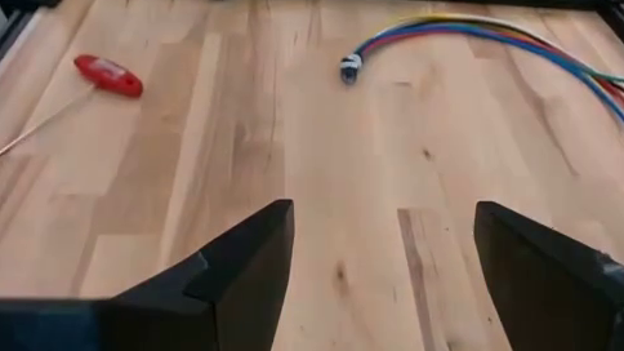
Question: Reading the camera's view from left to right, is the gripper reached after the red handle?
Answer: Yes

Question: Because of the red handle, which side of the frame is the safe lane, right or left?
Answer: Right

